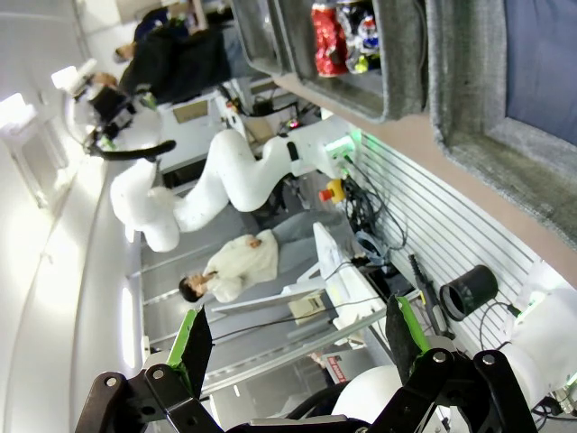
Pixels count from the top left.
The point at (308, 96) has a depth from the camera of 762 mm.
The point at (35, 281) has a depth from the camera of 1732 mm.
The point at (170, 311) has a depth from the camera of 3454 mm.
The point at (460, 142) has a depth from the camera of 284 mm.
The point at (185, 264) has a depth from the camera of 3919 mm.
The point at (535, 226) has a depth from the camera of 284 mm.
